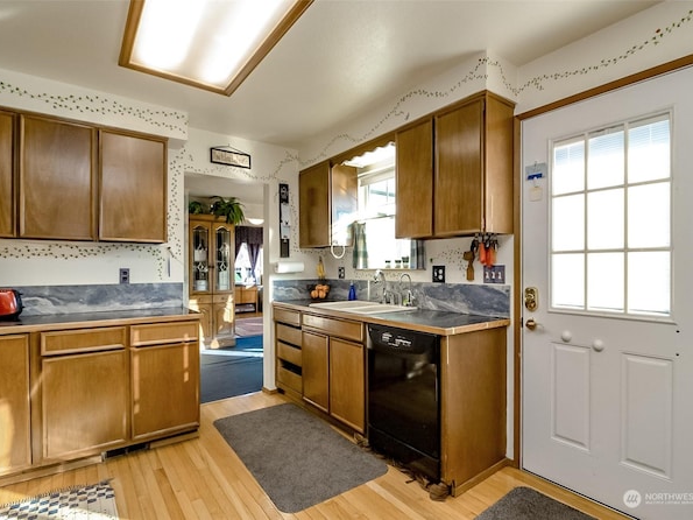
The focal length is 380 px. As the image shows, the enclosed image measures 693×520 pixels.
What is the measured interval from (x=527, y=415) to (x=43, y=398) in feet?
9.40

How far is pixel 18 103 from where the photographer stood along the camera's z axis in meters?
2.41

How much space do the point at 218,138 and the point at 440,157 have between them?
2094mm

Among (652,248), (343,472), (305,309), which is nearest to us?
(652,248)

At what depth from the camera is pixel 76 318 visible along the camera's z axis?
2.46m

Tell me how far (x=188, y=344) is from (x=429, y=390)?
1.70m

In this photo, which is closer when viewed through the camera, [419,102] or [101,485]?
[101,485]

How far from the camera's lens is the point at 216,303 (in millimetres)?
5971

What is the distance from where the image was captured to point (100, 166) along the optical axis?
2626 millimetres

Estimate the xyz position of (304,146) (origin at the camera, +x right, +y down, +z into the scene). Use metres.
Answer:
(-0.43, -1.15, 3.88)

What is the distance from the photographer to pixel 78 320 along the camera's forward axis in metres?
2.41

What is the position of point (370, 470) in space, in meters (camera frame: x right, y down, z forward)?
(0.15, 1.28, 2.33)

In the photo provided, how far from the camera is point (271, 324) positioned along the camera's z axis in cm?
377

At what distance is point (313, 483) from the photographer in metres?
2.19

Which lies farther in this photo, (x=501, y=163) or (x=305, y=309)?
(x=305, y=309)

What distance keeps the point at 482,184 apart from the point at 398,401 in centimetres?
137

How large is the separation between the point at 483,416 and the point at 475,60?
2.08 meters

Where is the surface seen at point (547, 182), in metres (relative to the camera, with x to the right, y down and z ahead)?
(1.16, -0.45, 2.24)

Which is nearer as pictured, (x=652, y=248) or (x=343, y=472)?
(x=652, y=248)

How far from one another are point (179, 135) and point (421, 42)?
1926mm

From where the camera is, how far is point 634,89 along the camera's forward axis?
6.27ft

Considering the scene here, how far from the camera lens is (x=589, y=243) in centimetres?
208

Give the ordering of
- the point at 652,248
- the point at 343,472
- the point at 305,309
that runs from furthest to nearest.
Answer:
the point at 305,309 > the point at 343,472 > the point at 652,248
